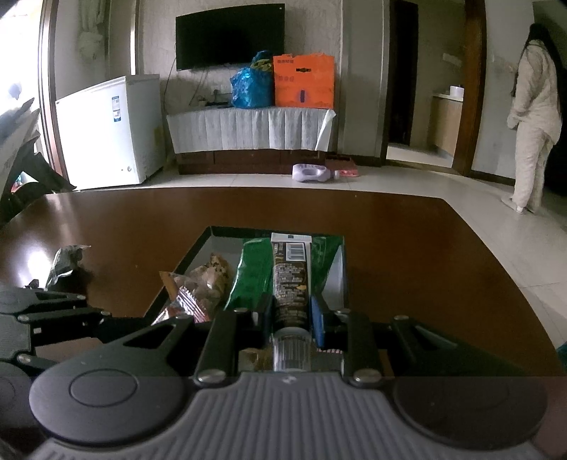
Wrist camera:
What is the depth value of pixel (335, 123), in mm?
2125
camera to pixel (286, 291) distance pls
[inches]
5.5
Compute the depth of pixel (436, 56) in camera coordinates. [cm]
264.1
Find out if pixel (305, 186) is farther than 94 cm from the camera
Yes.
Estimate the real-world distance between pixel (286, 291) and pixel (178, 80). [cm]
261.3
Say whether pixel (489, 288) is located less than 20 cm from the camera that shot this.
No.
